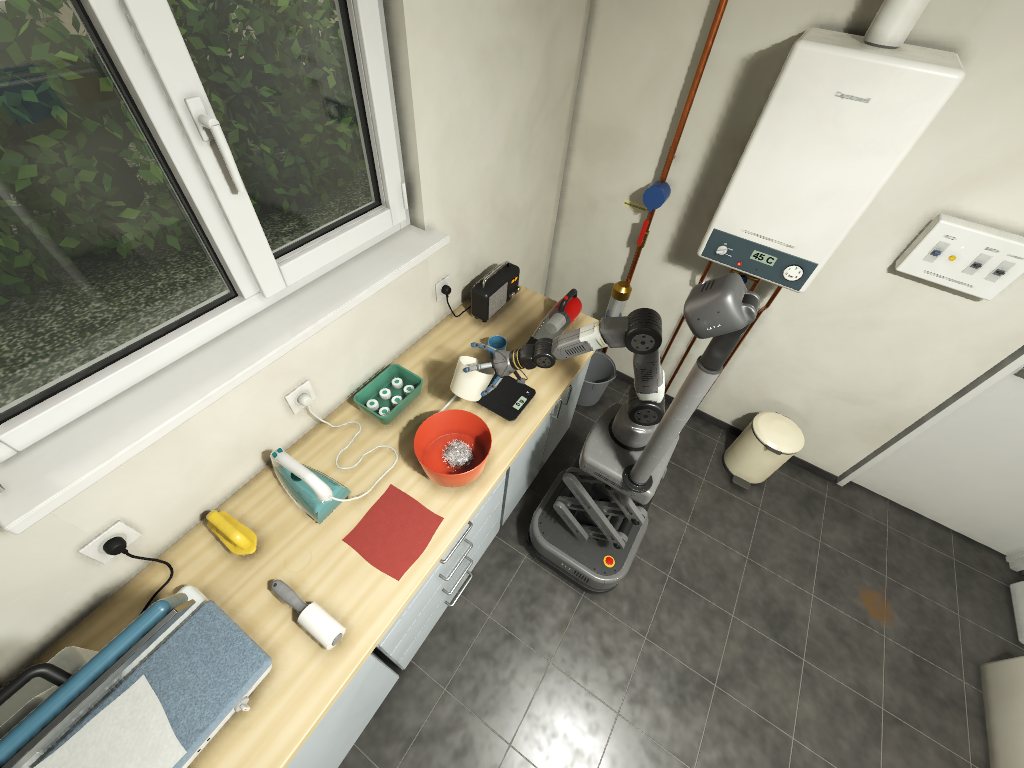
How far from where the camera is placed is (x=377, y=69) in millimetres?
1021

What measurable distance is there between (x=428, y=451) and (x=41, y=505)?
2.675ft

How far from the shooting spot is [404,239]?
134.3cm

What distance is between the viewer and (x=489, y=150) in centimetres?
148.2

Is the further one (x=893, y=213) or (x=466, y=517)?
(x=893, y=213)

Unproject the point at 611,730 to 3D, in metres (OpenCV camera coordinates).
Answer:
(0.379, 1.319, 1.579)

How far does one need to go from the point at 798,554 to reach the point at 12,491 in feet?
9.034

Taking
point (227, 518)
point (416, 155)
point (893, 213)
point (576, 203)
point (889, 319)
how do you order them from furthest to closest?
1. point (576, 203)
2. point (889, 319)
3. point (893, 213)
4. point (416, 155)
5. point (227, 518)

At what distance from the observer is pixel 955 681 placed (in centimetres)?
176.3

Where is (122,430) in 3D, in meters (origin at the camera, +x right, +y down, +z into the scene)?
(-0.779, 0.093, 0.829)

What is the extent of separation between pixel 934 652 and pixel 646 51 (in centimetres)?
281.7

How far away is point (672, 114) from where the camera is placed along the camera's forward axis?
1.680 m

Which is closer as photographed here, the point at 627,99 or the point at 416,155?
the point at 416,155

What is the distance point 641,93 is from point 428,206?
106.5 cm

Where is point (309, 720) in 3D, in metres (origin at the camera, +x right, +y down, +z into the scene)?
(-0.432, 0.717, 0.884)

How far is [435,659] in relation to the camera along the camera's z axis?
168.4 cm

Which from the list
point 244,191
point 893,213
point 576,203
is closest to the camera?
point 244,191

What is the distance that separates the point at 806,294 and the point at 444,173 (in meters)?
1.615

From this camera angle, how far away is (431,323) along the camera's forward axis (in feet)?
5.509

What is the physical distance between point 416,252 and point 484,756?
1787mm

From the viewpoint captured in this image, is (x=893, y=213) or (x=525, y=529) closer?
(x=893, y=213)

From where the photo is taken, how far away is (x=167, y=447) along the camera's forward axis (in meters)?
0.960

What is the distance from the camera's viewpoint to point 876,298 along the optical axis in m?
1.692
